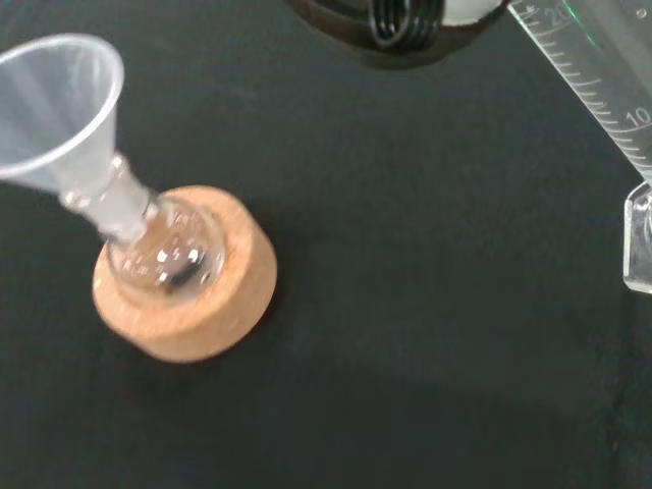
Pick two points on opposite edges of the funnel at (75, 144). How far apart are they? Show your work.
Actual size ≈ 11.0 cm
Endpoints: (19, 47), (166, 301)
Apparent size = √((166 − 19)² + (301 − 47)²) = 293 px
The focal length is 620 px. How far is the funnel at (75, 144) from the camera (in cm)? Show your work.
Depth = focal length × actual size ÷ apparent size = 620 × 11.0 ÷ 293 = 23.3 cm
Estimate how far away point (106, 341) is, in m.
0.30
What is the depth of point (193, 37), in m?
0.41
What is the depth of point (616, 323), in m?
0.24
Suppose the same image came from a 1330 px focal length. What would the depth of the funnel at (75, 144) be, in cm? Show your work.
Depth = focal length × actual size ÷ apparent size = 1330 × 11.0 ÷ 293 = 49.9 cm
